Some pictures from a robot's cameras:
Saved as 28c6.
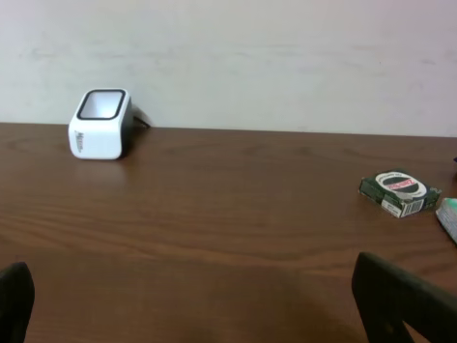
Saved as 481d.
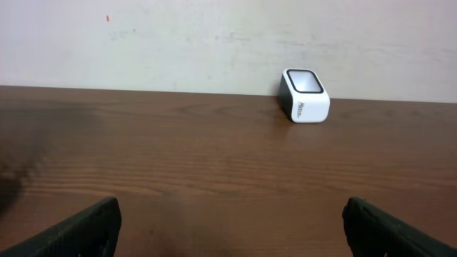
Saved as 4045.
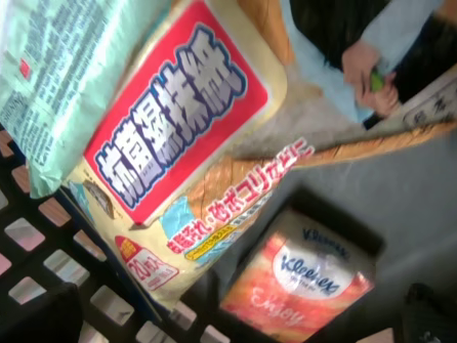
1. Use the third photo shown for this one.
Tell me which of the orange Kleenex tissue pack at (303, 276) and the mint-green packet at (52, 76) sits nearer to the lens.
The mint-green packet
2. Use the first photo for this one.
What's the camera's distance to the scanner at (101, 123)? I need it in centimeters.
Roughly 49.2 cm
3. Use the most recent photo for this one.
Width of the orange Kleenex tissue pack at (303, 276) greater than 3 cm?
Yes
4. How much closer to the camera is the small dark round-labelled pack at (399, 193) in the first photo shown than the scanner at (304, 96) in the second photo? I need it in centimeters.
10.1 cm
